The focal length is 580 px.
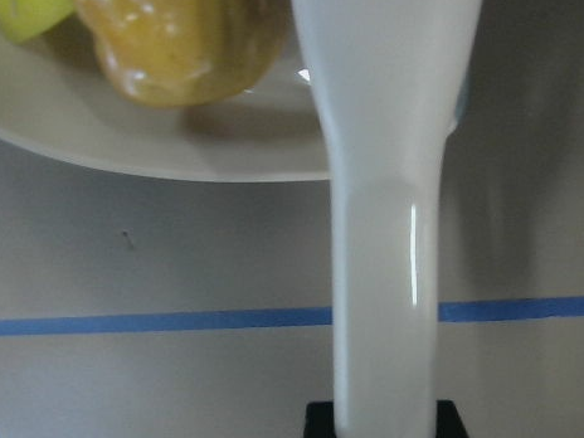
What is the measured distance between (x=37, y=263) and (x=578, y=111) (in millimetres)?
233

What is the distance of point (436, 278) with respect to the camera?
0.429 feet

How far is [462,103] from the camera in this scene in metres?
0.199

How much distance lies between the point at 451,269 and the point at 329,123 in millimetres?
128

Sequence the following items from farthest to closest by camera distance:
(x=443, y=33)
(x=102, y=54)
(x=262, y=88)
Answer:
(x=262, y=88)
(x=102, y=54)
(x=443, y=33)

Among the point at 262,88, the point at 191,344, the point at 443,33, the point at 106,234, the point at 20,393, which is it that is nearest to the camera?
the point at 443,33

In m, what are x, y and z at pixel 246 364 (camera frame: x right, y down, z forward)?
(-0.022, 0.069, 0.279)

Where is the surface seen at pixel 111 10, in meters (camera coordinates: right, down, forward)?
(-0.050, -0.058, 0.166)

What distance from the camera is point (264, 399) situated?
28.9 cm

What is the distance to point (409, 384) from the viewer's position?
12.7 cm

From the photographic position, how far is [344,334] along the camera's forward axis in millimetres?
129

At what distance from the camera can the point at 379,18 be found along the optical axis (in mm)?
119

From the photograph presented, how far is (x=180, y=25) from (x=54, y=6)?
0.194 feet

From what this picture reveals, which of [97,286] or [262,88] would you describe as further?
[97,286]

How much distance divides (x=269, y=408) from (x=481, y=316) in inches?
4.58

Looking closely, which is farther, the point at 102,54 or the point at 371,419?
the point at 102,54

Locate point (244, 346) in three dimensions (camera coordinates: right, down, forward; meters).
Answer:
(-0.022, 0.060, 0.274)

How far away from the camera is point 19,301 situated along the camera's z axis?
0.933ft

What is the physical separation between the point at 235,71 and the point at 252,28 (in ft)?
0.044

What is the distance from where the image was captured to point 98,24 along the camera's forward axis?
171 mm

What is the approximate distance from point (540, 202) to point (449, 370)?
0.091 meters

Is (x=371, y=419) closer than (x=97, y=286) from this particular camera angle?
Yes

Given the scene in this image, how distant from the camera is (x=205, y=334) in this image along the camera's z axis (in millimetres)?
274
